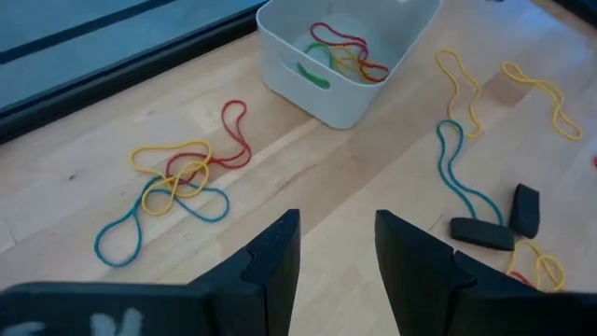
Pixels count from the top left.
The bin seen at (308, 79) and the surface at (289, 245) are 9.8 inches apart.
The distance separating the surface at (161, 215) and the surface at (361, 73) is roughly 10.9 inches.
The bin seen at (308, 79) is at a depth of 11.9 inches.
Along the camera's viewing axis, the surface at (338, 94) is 11.2 inches out.
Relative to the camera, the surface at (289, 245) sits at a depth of 3.1 inches.
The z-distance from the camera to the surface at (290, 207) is 11.3 inches.
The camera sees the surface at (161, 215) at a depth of 10.4 inches.
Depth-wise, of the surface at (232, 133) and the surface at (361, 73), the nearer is the surface at (232, 133).
